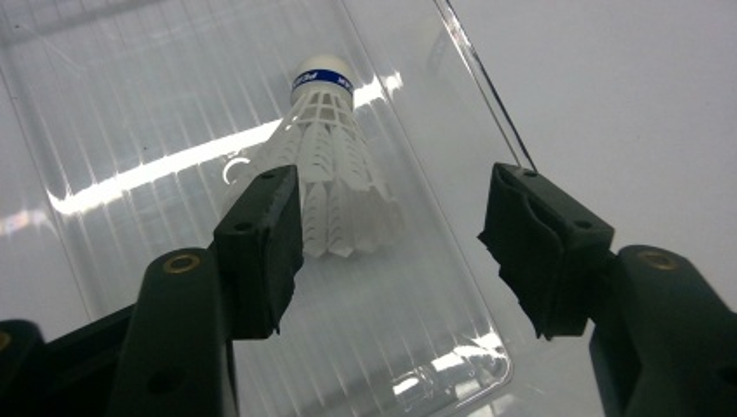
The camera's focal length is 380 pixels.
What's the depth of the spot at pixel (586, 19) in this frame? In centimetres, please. 20.2 centimetres
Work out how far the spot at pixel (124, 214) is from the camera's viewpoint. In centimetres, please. 15.9 centimetres
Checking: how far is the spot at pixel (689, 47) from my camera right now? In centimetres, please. 20.7 centimetres
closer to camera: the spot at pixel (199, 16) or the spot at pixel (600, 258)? the spot at pixel (600, 258)
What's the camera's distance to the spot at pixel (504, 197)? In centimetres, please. 9.4 centimetres
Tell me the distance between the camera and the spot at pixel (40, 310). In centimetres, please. 14.8 centimetres
